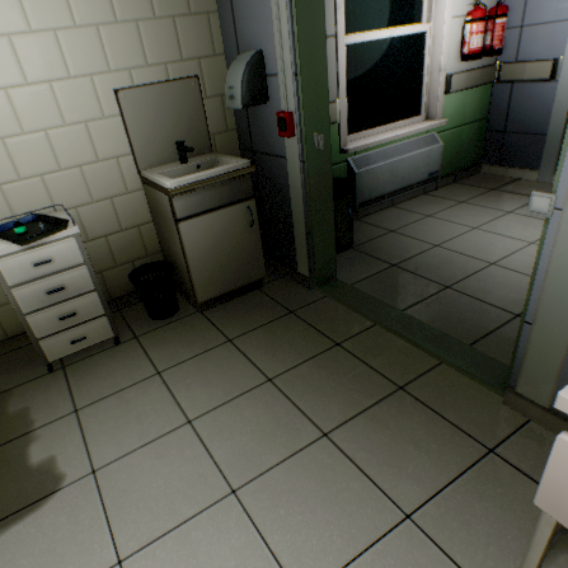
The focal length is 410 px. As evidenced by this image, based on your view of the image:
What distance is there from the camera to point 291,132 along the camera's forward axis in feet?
8.59

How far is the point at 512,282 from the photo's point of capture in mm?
2922

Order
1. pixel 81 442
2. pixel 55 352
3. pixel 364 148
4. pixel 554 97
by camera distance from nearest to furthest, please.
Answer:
1. pixel 81 442
2. pixel 55 352
3. pixel 364 148
4. pixel 554 97

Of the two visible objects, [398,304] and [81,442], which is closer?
[81,442]

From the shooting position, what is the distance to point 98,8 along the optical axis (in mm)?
2511

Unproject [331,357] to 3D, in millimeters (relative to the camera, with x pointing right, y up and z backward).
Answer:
(271, -446, -2403)

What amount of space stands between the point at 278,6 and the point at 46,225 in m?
1.84

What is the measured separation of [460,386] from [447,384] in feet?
0.20

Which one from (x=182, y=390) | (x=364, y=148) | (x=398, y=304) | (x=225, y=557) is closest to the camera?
(x=225, y=557)

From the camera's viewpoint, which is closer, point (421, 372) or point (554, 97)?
point (421, 372)

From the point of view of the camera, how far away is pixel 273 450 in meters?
1.85

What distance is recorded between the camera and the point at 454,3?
160 inches

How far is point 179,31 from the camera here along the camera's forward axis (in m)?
2.81

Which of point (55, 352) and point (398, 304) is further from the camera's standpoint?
point (398, 304)

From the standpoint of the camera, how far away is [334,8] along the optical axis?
3389 mm

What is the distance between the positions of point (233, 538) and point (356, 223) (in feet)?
10.8

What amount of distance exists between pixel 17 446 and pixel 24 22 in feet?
7.73

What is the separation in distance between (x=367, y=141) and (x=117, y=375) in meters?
3.05

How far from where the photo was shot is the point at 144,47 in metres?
2.72

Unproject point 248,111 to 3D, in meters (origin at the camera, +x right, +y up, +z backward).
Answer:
(-0.27, 1.23, -3.01)

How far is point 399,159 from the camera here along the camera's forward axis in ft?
13.7

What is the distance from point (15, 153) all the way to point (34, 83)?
0.43 meters

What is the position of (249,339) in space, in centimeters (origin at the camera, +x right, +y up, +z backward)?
(-23, -38, -265)
